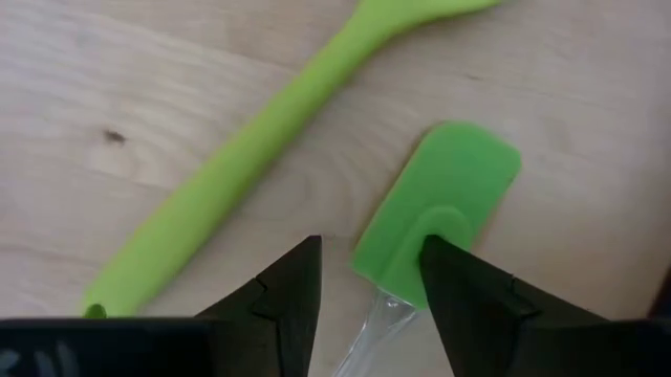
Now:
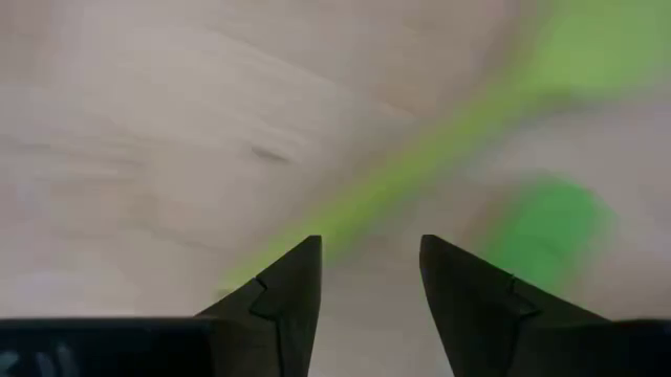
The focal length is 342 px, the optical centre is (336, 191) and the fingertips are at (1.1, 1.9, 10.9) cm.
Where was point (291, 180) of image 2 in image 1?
[143, 167]
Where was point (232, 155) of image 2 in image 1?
[73, 144]
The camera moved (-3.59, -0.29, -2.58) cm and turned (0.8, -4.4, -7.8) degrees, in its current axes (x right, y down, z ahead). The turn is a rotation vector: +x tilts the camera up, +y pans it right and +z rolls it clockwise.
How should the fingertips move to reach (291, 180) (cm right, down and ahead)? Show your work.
In image 1: (143, 167)
Lens distortion: small
Corrected for the turn = (143, 167) rotated by (-0.8, 4.4, 7.8) degrees = (181, 149)
Disparity in x = 181 - 291 = -110 px
Pixels from centre = 181 - 336 = -155 px
Depth = (focal length * move right - pixels from centre * move ahead) / disparity = (342 * (-3.59) - (-155) * (-2.58)) / (-110) = (-1227.78 - 399.9) / (-110) = -1627.68 / (-110) = 14.8 cm
Right of the camera = (x - centre x) * depth / focal length = (291 - 336) * 14.8 / 342 = -1.9 cm
Down from the camera = (y - centre y) * depth / focal length = (180 - 191) * 14.8 / 342 = -0.5 cm
Offset = (right, down, depth) - fingertips = (-1.9, -0.5, 14.8) - (1.1, 1.9, 10.9) = (-3.0, -2.4, 3.9) cm
If I closed now, would that point be between the fingertips? no
